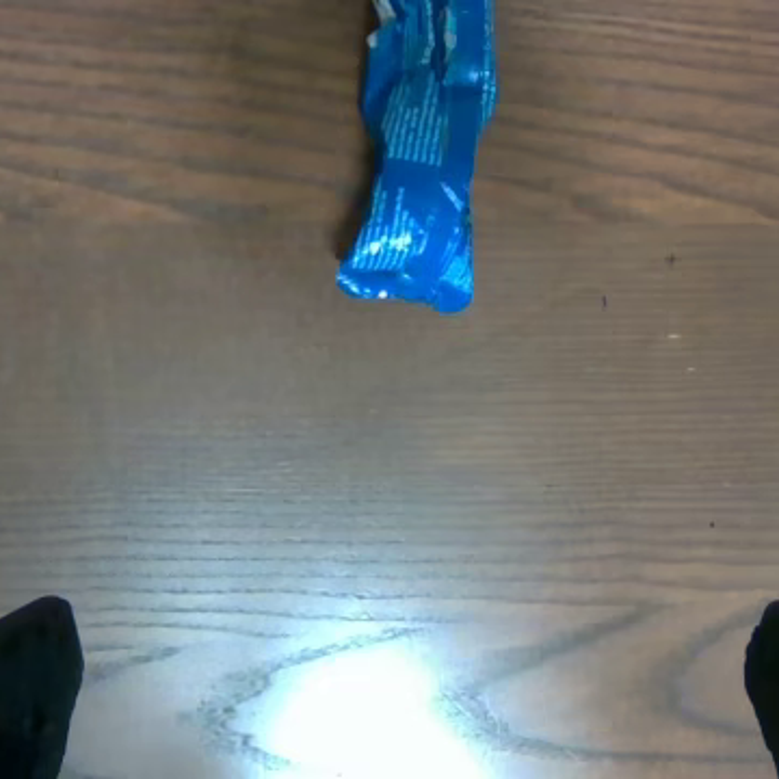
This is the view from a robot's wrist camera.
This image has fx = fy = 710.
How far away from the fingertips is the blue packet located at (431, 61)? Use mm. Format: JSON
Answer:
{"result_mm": 248}
